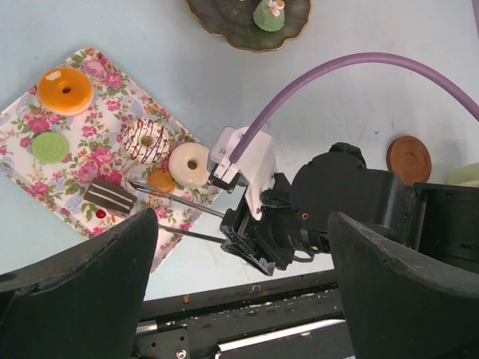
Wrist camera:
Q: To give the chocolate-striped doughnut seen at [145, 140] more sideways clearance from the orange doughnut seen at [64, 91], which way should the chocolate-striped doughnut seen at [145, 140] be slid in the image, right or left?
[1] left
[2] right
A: 2
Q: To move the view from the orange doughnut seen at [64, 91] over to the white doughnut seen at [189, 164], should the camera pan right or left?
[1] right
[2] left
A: 1
